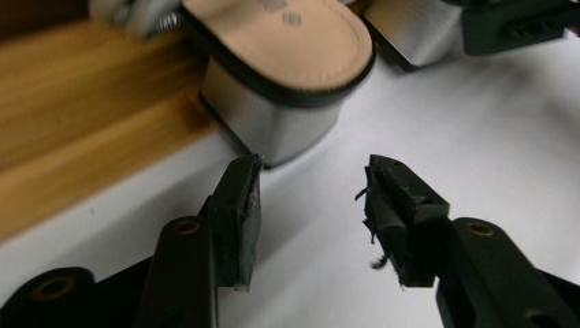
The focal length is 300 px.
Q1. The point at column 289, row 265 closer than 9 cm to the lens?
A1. no

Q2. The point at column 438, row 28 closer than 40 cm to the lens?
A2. yes

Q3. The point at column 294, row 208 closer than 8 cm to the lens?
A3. no

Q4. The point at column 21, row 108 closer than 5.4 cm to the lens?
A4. no

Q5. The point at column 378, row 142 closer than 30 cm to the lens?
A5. yes

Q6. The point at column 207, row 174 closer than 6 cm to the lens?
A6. no

